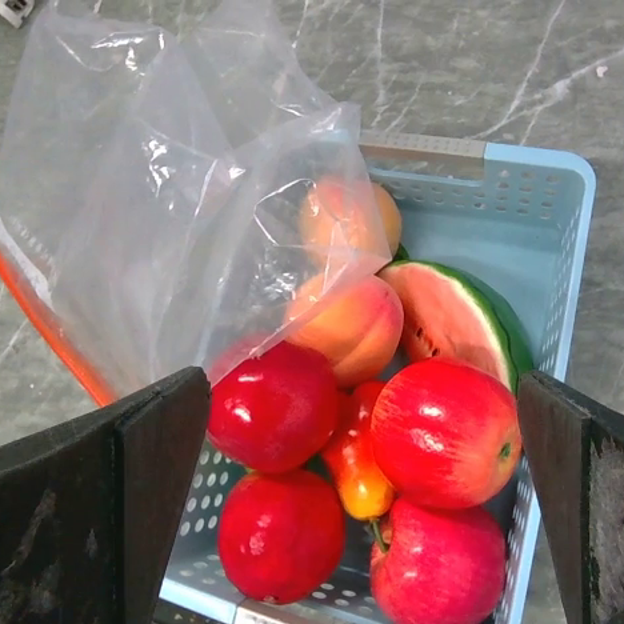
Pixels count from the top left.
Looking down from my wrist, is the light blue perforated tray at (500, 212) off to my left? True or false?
false

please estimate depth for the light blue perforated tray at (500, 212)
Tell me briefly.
Around 36.5 cm.

